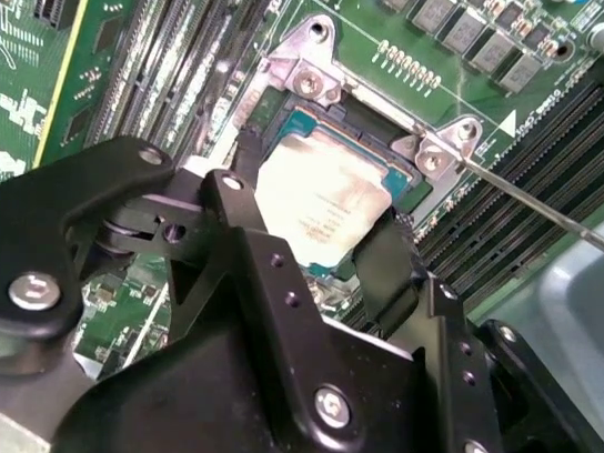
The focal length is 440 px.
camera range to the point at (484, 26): 11.7 cm
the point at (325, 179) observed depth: 14.3 cm
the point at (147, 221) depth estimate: 9.8 cm
